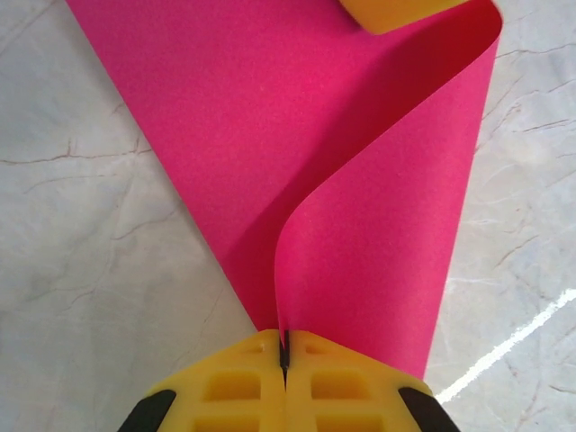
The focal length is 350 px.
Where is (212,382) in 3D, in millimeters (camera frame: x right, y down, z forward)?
(-14, 32, 69)

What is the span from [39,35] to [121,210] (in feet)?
0.14

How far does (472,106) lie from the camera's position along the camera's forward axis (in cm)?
10.0

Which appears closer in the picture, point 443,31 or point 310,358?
point 310,358

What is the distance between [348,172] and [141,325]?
0.214 feet

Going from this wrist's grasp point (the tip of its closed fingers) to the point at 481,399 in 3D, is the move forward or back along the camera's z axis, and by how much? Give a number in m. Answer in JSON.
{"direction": "forward", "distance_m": 0.021}

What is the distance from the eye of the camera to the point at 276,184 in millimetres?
90

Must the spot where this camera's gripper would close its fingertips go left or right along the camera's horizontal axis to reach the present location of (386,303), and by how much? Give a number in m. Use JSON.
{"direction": "right", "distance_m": 0.027}

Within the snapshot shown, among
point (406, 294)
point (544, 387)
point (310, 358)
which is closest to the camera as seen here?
point (310, 358)

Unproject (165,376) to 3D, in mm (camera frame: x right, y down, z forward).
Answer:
(-30, 41, 90)

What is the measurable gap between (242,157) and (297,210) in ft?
0.06

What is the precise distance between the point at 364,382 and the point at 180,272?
0.164 ft

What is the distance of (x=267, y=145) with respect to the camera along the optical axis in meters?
0.09

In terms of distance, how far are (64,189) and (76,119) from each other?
0.65 inches

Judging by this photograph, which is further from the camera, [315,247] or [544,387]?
[544,387]

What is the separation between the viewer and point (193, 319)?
0.296 ft

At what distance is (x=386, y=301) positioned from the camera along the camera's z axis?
0.315 ft

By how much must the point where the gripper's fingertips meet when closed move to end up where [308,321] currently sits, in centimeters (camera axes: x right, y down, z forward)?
(0.6, -0.7, 0.1)

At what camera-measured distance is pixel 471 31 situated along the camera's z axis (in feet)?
0.32

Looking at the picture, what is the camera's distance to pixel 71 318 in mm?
84

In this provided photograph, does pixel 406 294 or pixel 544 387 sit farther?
pixel 544 387

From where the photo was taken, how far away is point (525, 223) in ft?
0.37

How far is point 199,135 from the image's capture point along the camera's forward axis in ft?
0.28

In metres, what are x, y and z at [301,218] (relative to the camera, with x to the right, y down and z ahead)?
(0.005, 0.000, 0.092)

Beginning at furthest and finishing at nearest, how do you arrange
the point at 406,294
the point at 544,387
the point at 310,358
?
1. the point at 544,387
2. the point at 406,294
3. the point at 310,358

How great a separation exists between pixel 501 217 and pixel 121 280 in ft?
0.37

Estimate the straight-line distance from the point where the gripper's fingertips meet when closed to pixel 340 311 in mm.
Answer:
18
